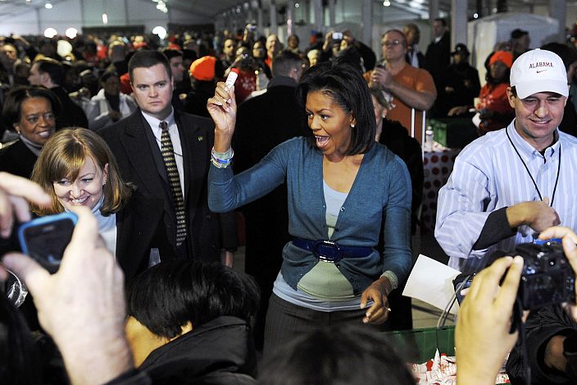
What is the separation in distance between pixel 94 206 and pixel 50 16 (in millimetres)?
54696

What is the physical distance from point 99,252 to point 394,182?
154 cm

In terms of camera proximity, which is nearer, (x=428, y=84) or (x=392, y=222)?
(x=392, y=222)

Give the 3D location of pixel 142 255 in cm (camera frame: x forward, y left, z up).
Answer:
(252, 54, -23)

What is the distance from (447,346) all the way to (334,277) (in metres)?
0.47

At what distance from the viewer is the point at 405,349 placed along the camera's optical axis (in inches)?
42.3

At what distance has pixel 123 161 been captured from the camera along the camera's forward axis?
3158 millimetres

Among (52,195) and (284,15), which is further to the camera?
(284,15)

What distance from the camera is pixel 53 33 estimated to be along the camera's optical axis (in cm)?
3111

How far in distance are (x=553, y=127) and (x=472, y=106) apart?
6.38 m

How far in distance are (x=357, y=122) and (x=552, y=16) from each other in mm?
10242

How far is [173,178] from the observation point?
327 cm

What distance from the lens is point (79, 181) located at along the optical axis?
244cm

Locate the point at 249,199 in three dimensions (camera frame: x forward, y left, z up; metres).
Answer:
(2.45, 0.14, -0.02)

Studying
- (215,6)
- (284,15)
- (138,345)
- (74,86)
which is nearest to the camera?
(138,345)

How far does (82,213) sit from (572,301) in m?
0.87

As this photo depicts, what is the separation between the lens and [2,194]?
1.01 meters

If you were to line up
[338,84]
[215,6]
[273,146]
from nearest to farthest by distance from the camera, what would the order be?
[338,84] → [273,146] → [215,6]

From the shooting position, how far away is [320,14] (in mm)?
21503

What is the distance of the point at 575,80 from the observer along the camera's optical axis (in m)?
5.61

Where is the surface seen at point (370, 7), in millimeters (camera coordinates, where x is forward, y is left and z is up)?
(17388, -2090, 4726)

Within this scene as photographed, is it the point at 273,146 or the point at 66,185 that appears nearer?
the point at 66,185

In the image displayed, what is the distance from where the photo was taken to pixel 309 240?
2.38 metres
